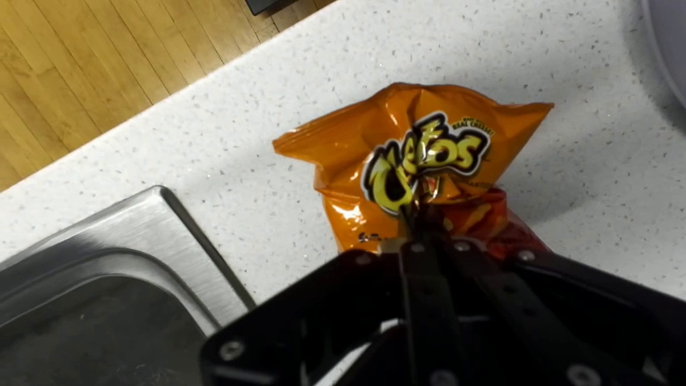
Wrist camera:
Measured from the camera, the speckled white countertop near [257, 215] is 26.3 centimeters away.
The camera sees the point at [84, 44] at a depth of 106.1 centimeters.
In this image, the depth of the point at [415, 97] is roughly 15.3 centimeters.
